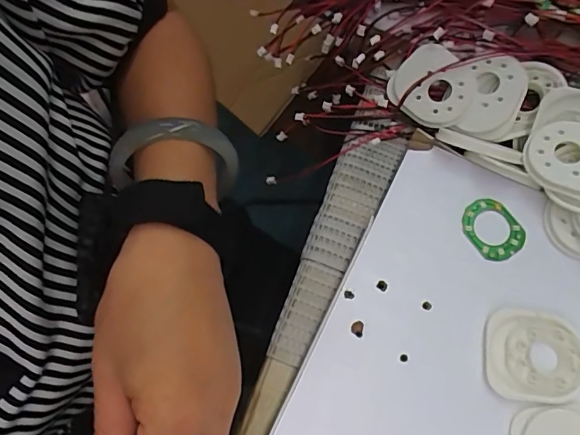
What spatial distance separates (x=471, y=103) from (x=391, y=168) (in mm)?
67

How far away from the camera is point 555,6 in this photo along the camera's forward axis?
31.1 cm

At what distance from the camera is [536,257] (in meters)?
0.296

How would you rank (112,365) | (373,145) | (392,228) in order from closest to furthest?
(112,365), (392,228), (373,145)

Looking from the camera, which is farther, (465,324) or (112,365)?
(465,324)

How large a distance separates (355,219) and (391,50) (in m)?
0.128

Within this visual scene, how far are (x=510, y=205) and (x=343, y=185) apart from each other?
10.6 centimetres

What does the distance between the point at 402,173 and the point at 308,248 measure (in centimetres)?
7.8

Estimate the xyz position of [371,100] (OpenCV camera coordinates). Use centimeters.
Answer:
(5.9, -8.5, 35.3)

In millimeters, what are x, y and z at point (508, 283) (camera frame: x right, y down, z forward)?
(130, 39, 290)

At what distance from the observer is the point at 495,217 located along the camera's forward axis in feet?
0.996

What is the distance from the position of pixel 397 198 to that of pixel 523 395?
0.132 m

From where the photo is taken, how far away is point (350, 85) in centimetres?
35.8

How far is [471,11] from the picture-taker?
32.8cm

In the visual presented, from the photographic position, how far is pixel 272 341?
31.0 centimetres

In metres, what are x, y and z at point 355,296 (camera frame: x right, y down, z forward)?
(0.039, 0.047, 0.290)

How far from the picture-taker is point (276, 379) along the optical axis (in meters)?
0.302

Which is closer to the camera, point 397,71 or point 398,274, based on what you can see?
point 398,274

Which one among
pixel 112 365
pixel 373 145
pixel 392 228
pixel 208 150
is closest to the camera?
pixel 112 365

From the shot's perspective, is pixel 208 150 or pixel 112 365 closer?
pixel 112 365

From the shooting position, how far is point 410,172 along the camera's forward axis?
12.26 inches

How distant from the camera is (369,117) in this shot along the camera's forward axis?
0.349m

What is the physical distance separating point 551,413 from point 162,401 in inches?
8.26
